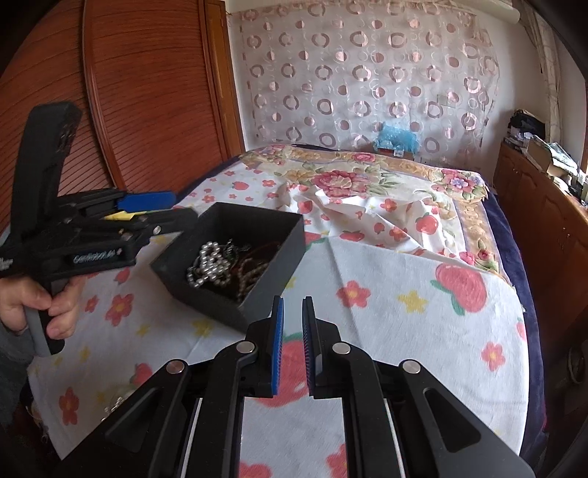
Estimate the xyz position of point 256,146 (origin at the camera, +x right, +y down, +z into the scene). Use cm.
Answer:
(-38.3, -106.3, 219.3)

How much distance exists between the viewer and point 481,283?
20.7cm

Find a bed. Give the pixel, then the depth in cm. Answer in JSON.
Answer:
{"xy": [423, 331], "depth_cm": 18.3}

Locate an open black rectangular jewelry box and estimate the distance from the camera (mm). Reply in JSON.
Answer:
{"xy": [257, 224], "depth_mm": 273}

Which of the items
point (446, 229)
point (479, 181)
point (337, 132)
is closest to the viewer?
point (446, 229)

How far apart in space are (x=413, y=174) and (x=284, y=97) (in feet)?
4.64

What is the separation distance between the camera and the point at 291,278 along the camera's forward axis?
25.2 cm

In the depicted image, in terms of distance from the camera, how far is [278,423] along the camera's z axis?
0.455 feet

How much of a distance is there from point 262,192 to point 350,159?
564mm

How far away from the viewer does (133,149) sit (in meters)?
0.71

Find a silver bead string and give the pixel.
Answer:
[210,265]

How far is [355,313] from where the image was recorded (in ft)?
0.69

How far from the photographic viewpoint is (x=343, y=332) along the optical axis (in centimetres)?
19.6

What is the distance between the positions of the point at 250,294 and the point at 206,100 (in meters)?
1.26

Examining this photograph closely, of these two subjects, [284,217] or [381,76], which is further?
[381,76]

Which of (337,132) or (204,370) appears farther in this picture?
(337,132)

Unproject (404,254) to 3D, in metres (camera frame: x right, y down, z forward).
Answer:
(0.139, 0.009, 0.260)

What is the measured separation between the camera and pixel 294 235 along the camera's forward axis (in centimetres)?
22.7

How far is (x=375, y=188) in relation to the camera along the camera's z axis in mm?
946

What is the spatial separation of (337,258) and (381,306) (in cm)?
8.1
